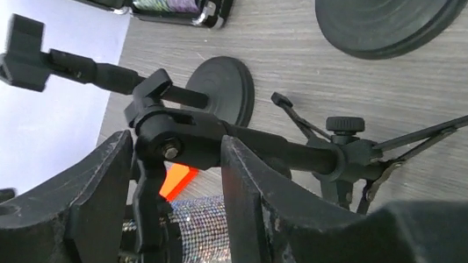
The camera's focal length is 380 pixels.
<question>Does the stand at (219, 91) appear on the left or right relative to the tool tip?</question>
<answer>Right.</answer>
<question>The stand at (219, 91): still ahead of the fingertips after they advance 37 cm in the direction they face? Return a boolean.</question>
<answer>False</answer>
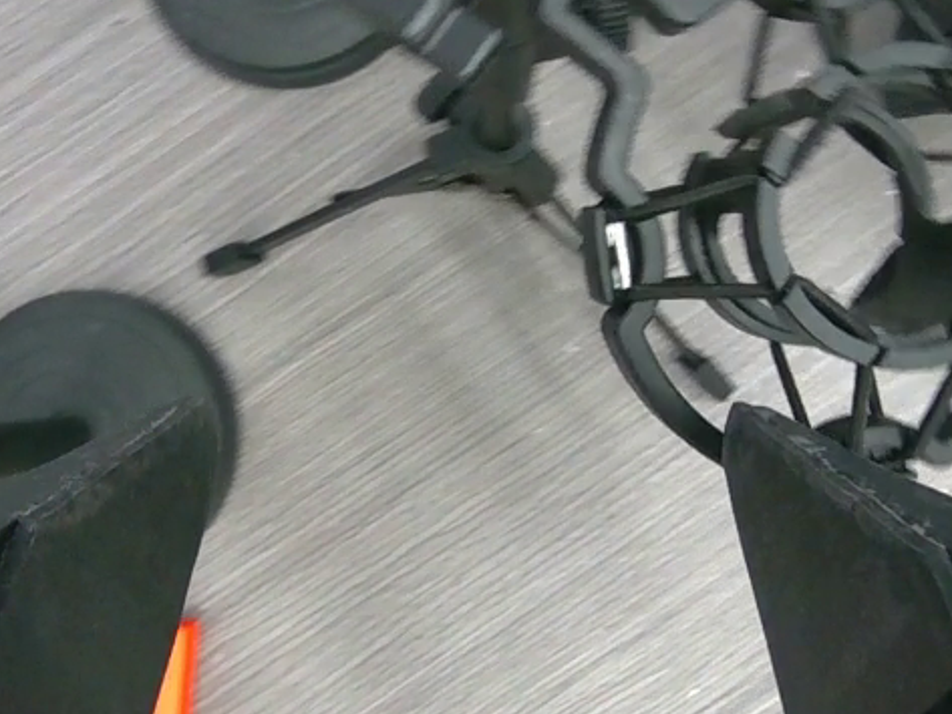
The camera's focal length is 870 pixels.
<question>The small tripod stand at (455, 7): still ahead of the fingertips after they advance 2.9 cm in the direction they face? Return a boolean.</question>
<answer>True</answer>
